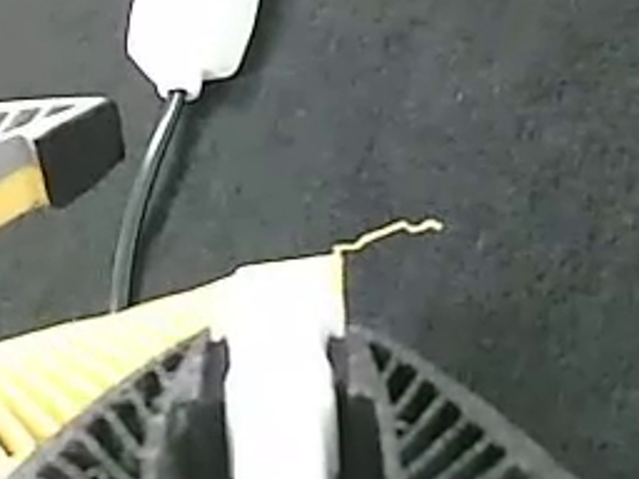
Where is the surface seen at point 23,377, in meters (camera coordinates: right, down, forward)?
(-0.034, 0.016, 0.131)

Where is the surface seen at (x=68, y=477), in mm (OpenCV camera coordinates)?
(-22, 21, 103)

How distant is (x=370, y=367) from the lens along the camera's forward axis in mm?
121

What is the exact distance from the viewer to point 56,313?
282 millimetres

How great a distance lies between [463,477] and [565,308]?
5.09 inches

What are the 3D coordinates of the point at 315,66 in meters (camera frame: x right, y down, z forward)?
(-0.001, -0.044, 0.283)

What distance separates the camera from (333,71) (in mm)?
280

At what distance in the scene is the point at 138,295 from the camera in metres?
0.273

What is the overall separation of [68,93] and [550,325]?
0.158m

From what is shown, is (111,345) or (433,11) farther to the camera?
(433,11)

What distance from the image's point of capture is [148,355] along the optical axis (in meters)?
0.132

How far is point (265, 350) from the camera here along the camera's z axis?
123 mm

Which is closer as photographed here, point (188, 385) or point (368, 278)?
point (188, 385)

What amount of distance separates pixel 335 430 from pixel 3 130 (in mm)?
89

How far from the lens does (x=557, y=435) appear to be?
0.707ft

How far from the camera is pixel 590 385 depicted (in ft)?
0.712

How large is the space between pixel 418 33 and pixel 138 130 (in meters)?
0.079

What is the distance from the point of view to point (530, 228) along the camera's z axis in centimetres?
23.8

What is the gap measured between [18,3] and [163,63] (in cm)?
7.9

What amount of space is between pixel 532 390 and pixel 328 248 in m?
0.060
